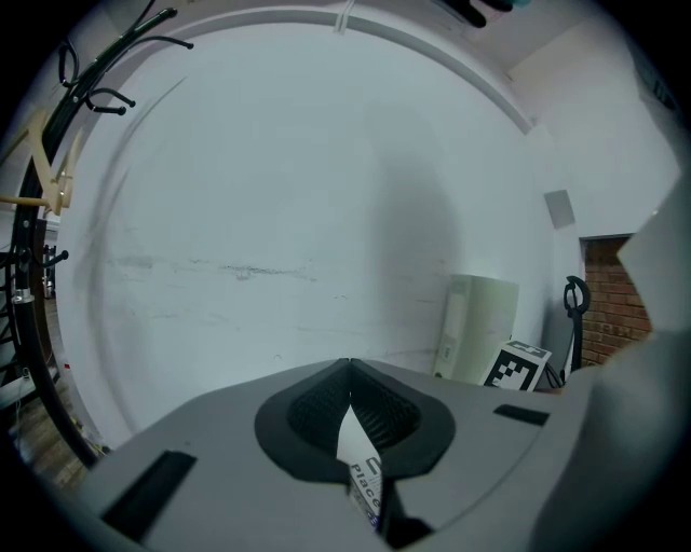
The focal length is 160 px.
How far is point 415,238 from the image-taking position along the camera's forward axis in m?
0.31

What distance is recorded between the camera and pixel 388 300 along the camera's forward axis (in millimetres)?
298

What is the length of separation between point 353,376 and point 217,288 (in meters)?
0.27

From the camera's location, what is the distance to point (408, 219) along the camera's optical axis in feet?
1.00

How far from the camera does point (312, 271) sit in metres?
0.27

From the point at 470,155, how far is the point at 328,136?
0.42 meters

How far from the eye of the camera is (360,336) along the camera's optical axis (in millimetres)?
288

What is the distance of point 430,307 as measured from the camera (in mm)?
320

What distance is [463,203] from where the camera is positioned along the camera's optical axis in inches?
13.43

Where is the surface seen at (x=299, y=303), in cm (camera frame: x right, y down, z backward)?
(-8.1, 4.4, -26.3)

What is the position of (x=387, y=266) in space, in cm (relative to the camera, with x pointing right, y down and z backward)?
(7.1, -1.9, -29.6)

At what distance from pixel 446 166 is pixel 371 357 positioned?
1.573ft

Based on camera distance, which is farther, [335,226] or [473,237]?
[473,237]

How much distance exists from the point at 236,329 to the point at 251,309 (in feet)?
0.15

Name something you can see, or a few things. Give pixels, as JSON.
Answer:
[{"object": "book", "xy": [365, 474]}]

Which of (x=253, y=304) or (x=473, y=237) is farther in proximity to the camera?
(x=473, y=237)

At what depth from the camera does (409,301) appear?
0.31 m

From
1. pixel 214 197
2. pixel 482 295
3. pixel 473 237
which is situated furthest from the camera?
pixel 473 237
